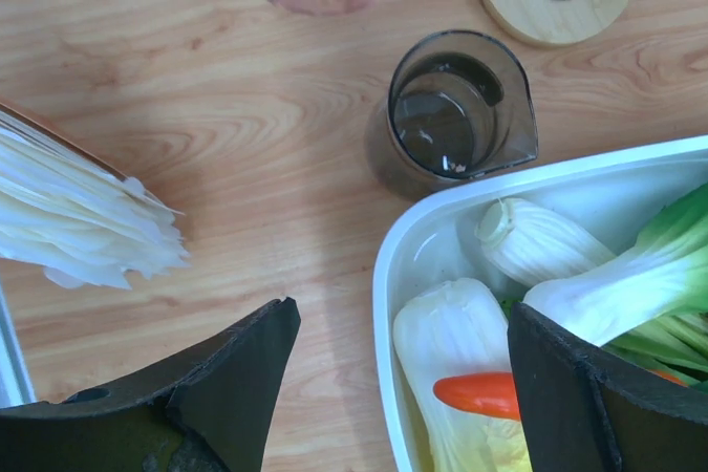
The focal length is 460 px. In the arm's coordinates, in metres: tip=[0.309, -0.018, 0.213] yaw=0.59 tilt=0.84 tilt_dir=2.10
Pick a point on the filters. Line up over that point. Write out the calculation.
Filters: at (64, 199)
Spot straight below the gripper: (382, 273)
Error right in the image ≈ -0.158 m
Error up in the image ≈ 0.039 m
Image right, in the arm's axes = (cos(yaw), sin(yaw)) = (cos(0.59), sin(0.59)) = (0.831, 0.556)
Image up, in the arm's axes = (-sin(yaw), cos(yaw)) = (-0.556, 0.831)
Move = error right × image right + error up × image up = -0.158 × (0.831, 0.556) + 0.039 × (-0.556, 0.831) = (-0.153, -0.055) m
New position = tip + move = (0.309, -0.018) + (-0.153, -0.055) = (0.156, -0.073) m
Distance to move = √((-0.153)² + (-0.055)²) = 0.163 m
Lined up before the move (within 0.02 m)? 0.163 ≥ 0.02, so no
